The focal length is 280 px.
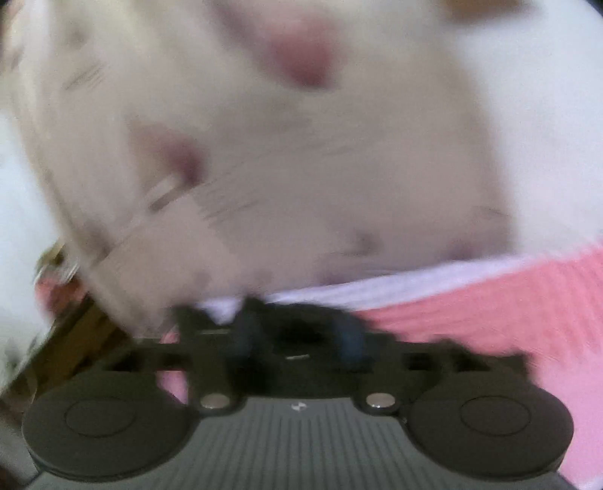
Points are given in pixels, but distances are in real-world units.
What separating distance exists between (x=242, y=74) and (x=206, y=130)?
0.109 meters

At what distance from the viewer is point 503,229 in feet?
1.006

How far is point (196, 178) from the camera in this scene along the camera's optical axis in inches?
17.78

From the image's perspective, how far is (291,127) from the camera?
34.9 centimetres

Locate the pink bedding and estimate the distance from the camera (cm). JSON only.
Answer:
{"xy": [490, 309], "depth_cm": 27.9}

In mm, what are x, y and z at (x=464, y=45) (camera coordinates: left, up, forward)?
(-170, 223, 197)

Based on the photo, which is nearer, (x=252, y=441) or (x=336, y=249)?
(x=252, y=441)

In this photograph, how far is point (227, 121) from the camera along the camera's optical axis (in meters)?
0.374

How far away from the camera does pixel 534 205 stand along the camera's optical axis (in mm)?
270

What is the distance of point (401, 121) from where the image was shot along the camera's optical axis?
279mm

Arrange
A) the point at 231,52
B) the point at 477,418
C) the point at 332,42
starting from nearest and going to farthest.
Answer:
the point at 477,418, the point at 332,42, the point at 231,52

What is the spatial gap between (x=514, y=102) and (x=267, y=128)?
12.93 inches

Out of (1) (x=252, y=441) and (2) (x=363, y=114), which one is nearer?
(1) (x=252, y=441)

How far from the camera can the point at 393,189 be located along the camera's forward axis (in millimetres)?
342

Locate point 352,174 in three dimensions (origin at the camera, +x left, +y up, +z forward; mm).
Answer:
(-64, 107, 354)

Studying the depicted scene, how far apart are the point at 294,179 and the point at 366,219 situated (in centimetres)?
11.8

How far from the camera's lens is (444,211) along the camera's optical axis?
329 mm

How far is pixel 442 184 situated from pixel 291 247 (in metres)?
0.266
